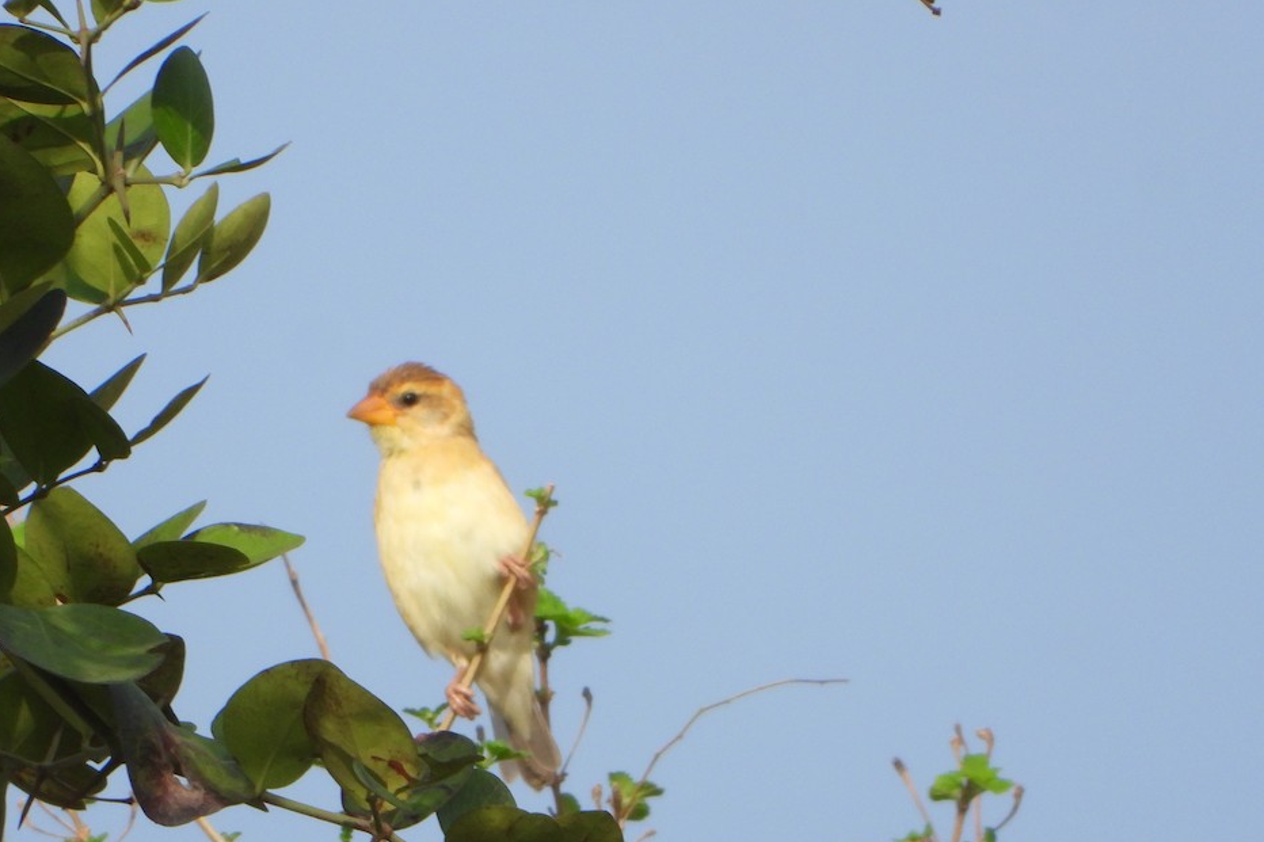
From one end to the other, the thin twig at (499, 612) is roughly 3.0 inches.
Seen from the camera, the thin twig at (499, 612) lies at a depth of 30.7 inches.
